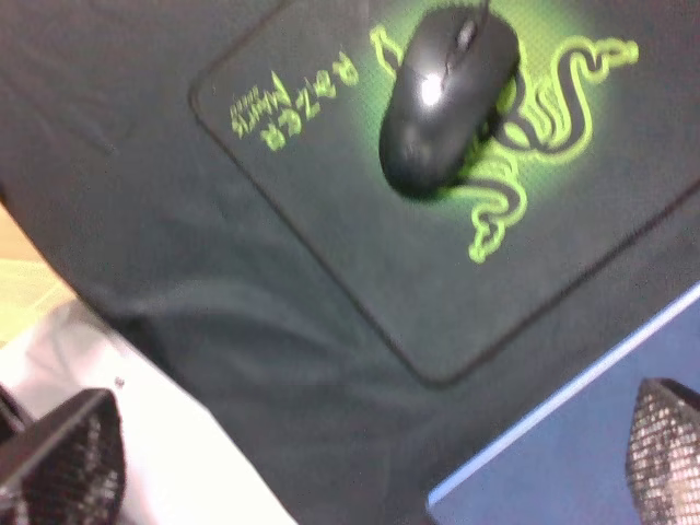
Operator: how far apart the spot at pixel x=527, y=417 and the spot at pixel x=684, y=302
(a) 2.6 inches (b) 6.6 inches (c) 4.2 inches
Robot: c
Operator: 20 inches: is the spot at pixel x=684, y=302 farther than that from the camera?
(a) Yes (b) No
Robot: b
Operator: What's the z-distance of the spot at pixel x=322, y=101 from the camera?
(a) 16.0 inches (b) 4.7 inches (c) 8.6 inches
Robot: a
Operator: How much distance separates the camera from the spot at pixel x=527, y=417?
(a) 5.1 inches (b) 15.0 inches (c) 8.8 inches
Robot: b
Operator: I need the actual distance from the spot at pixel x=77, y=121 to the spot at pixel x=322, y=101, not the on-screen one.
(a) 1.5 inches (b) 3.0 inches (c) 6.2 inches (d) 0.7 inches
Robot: c
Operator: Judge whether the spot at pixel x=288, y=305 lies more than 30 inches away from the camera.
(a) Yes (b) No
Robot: b
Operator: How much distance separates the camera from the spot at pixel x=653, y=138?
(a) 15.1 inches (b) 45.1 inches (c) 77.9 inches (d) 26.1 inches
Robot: a
